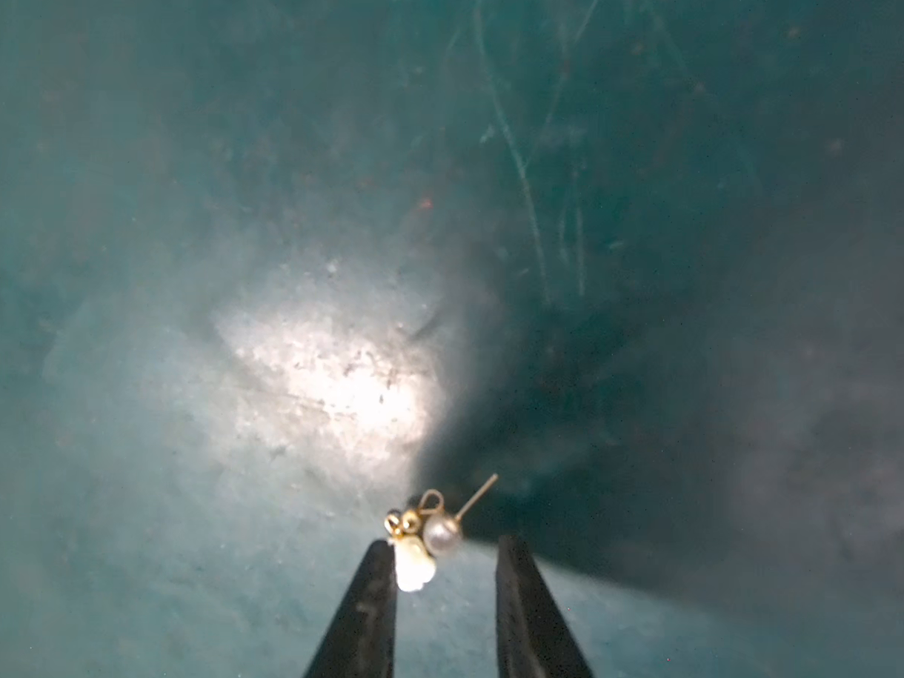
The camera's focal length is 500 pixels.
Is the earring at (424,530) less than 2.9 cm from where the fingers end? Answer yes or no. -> Yes
